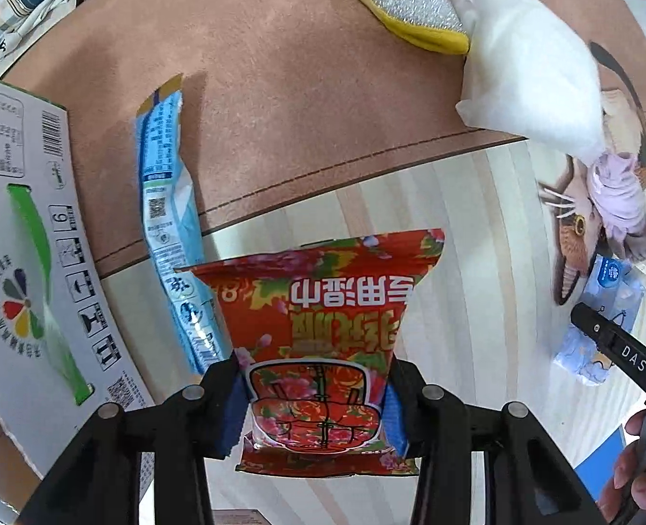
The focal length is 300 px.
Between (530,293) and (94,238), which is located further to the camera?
(530,293)

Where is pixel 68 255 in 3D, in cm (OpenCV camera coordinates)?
(-13.9, -0.4, 11.8)

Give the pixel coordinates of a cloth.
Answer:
[531,61]

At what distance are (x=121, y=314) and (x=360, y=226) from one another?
154mm

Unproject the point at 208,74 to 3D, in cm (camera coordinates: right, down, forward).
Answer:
(-6.3, -10.5, 13.1)

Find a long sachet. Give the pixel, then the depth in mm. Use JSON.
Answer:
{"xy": [169, 201], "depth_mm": 128}

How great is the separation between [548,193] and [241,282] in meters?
0.20

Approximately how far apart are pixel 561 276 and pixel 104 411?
0.872 feet

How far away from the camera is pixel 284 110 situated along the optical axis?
0.455 ft

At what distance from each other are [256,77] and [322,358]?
14.1 cm

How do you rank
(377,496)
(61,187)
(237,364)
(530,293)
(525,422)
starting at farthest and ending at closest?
(377,496) > (530,293) > (61,187) > (237,364) > (525,422)

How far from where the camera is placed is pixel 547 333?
0.18m

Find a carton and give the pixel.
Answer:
(15, 239)

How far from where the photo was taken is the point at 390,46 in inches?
5.30

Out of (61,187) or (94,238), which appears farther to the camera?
(94,238)

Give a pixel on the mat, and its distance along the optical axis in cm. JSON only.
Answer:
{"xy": [261, 75], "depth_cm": 13.4}

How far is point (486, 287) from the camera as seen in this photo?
0.538ft

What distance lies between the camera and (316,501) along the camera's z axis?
0.19m

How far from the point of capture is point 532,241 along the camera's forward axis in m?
0.16

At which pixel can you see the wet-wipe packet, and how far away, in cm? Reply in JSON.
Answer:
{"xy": [323, 345], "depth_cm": 8.3}

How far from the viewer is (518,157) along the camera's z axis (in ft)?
0.50

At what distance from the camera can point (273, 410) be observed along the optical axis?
0.298 ft
